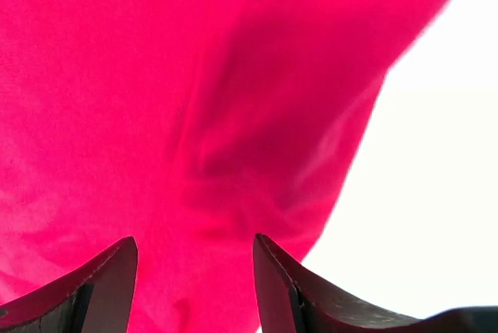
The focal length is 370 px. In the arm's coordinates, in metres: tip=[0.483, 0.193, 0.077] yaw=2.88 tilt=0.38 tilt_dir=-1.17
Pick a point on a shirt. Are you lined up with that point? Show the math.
Shirt: at (142, 91)
Going straight down, the gripper lands at: (212, 199)
Offset right in the picture ≈ -0.030 m
Offset up in the picture ≈ 0.051 m
Picture right, in the arm's axes = (cos(yaw), sin(yaw)) = (cos(2.88), sin(2.88)) = (-0.966, 0.259)
Picture up, in the arm's axes = (-sin(yaw), cos(yaw)) = (-0.259, -0.966)
Move = offset right × picture right + offset up × picture up = -0.030 × (-0.966, 0.259) + 0.051 × (-0.259, -0.966) = (0.016, -0.057) m
Target = tip + move = (0.483, 0.193) + (0.016, -0.057) = (0.499, 0.136) m
Length of the move = √(0.016² + (-0.057)²) = 0.059 m
Lined up (within 0.02 m)? 0.059 ≥ 0.02, so no
